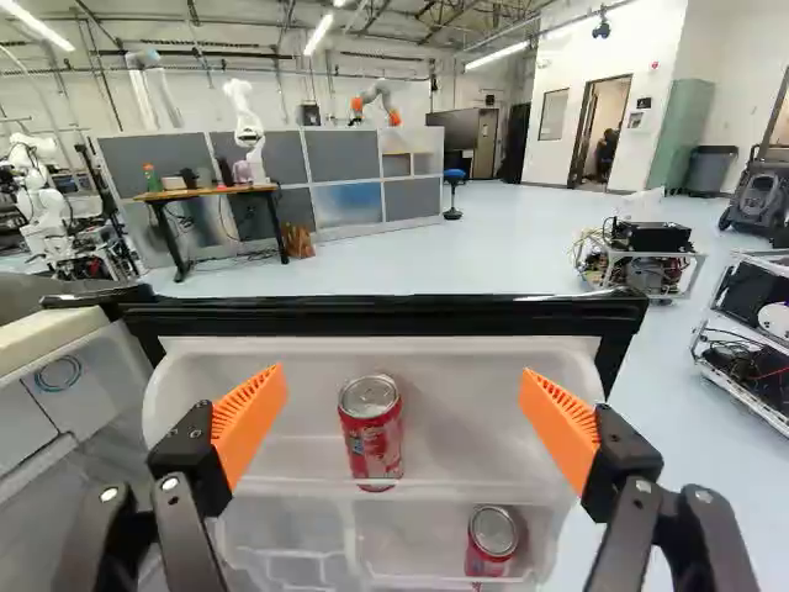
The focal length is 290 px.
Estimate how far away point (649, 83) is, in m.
5.206
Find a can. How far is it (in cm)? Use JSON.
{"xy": [371, 403], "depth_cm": 25.0}
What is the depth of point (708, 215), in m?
4.217
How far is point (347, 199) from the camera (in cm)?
349.5
